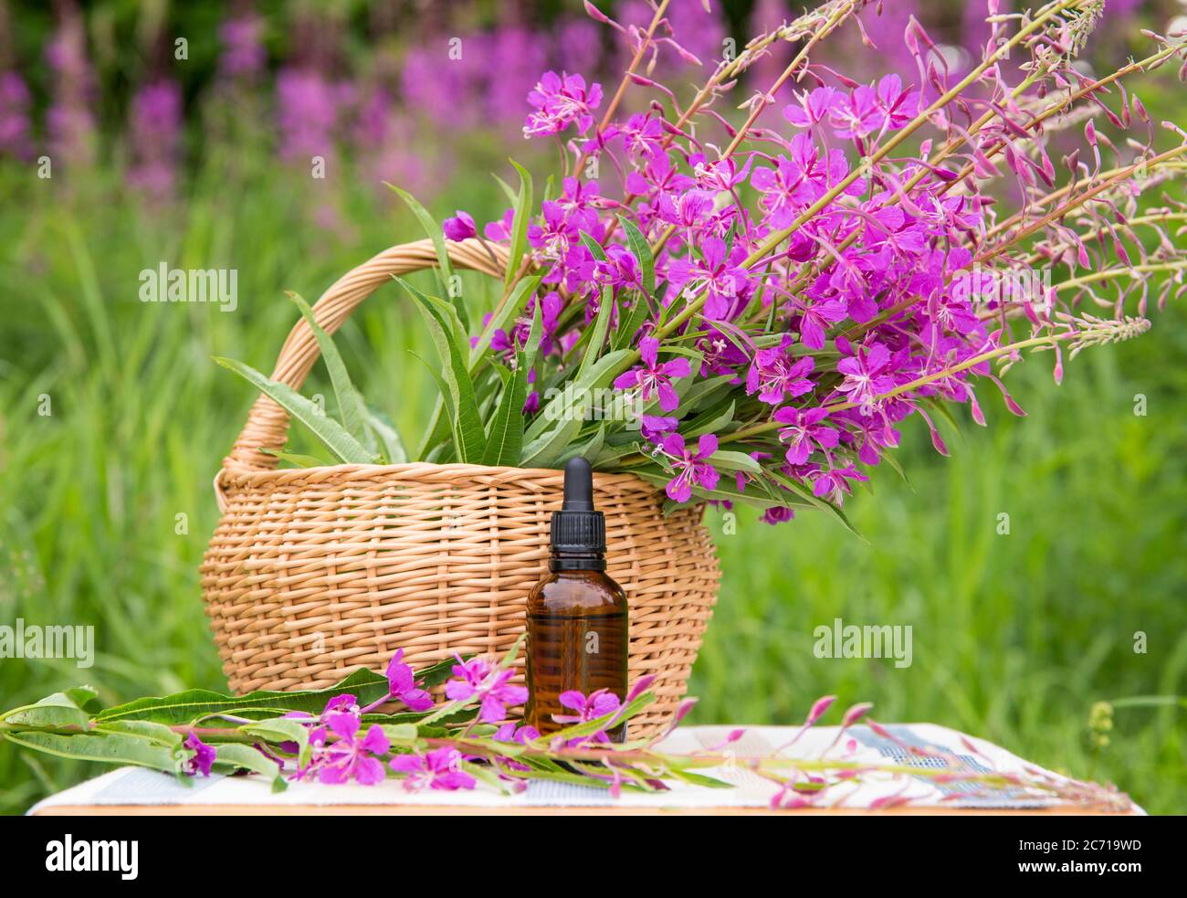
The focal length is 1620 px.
| length (the black dropper cap at column 580, row 519) | 0.042 m |
| width across the amber glass dropper bottle at column 574, row 610 | 0.037 m |
| width (the black dropper cap at column 580, row 519) | 0.020 m |
| further back: the basket handle at column 331, row 319 or the amber glass dropper bottle at column 574, row 610 | the basket handle |
